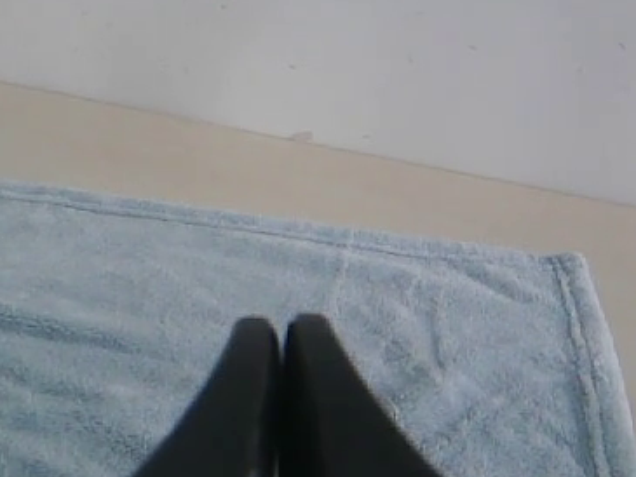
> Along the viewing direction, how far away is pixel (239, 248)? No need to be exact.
It's about 57 centimetres away.
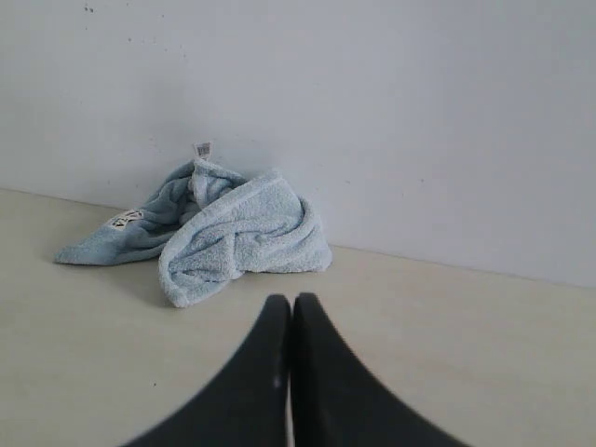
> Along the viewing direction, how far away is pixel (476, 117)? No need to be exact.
It's about 60 centimetres away.
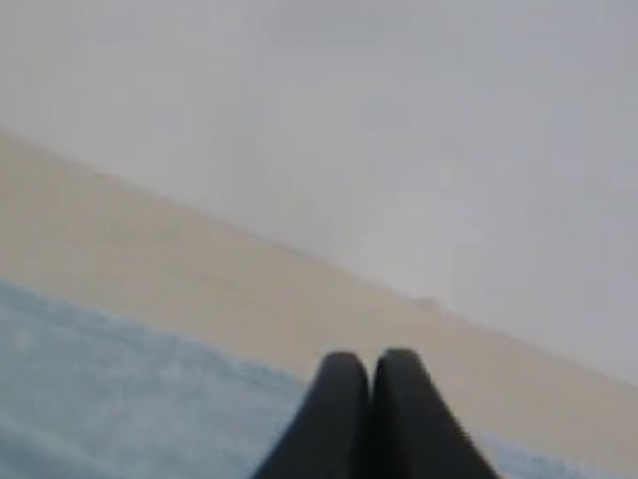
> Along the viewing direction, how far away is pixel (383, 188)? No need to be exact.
It's about 75 centimetres away.
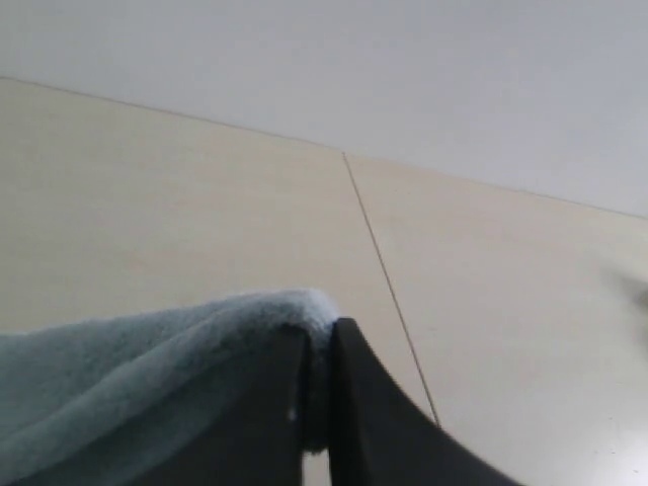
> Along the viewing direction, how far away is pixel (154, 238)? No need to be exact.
It's about 50 centimetres away.
